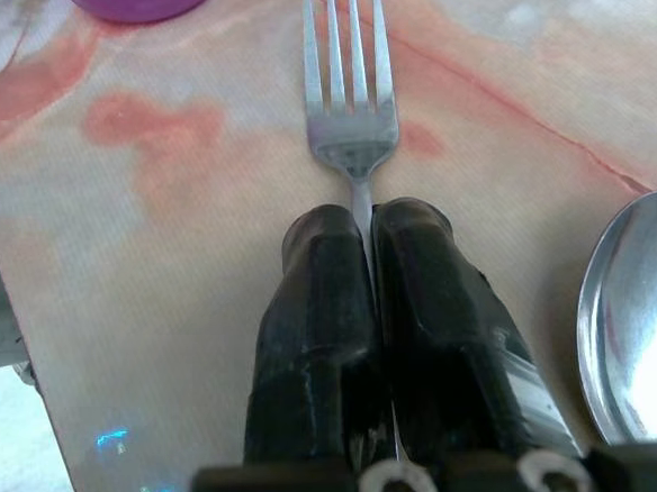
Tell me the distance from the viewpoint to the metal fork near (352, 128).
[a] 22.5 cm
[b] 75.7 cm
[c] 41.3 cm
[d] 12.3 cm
[d]
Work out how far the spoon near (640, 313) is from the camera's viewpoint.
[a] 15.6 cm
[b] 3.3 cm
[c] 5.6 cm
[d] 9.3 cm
[d]
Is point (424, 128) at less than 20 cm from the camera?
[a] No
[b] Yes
[b]
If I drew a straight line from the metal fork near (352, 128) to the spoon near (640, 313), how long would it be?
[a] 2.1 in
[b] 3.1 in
[b]
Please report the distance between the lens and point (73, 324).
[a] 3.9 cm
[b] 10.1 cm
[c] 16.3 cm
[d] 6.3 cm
[b]
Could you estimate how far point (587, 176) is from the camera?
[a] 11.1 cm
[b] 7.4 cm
[a]
